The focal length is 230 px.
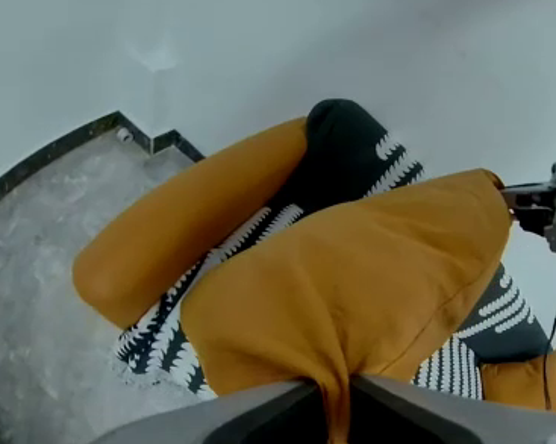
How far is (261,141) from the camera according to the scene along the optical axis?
19.88 inches

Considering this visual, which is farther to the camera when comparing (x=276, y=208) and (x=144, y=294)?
(x=276, y=208)

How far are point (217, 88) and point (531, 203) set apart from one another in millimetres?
910

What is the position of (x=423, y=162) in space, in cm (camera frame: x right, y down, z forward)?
(38.7, -17.8, 54.5)

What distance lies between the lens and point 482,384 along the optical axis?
530 millimetres

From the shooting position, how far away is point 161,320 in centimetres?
37.5

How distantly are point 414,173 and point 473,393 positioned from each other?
86.1 cm

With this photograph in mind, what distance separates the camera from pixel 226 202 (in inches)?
16.78

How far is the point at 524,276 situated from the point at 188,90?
4.596 ft

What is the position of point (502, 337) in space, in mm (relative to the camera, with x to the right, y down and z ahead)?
(861, 429, 539)

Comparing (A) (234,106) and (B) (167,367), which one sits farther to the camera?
(A) (234,106)

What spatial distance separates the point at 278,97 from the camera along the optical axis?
0.683 metres

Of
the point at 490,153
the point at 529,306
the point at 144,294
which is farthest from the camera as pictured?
the point at 529,306

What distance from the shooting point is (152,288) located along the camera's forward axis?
1.155 feet

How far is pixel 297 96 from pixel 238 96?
0.218m

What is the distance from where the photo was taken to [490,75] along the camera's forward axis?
0.343m

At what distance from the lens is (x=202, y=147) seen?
0.973 m
